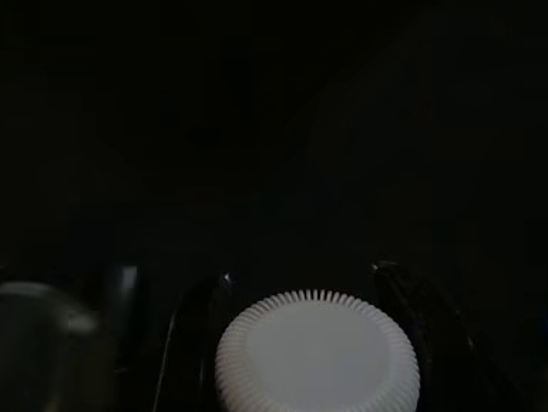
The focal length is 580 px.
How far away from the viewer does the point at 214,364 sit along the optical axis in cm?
7.1

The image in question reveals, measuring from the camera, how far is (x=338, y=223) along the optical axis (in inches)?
25.12

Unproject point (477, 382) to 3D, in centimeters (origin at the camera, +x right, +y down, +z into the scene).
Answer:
(2.4, 2.1, 6.9)

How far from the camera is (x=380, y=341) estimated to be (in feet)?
0.244

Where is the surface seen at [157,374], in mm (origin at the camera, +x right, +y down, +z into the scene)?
(-13, 19, 66)

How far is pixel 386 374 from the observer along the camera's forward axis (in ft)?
0.231

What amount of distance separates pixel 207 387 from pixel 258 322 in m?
0.010

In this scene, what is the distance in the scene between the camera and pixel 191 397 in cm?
6.7

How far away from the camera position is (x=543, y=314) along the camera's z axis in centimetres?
64.9

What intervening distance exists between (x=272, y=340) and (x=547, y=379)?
2.200 feet

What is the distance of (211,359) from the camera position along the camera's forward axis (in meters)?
0.072

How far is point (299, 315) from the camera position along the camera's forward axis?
7.6 cm

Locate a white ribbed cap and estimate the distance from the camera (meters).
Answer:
(318, 392), 0.069 meters
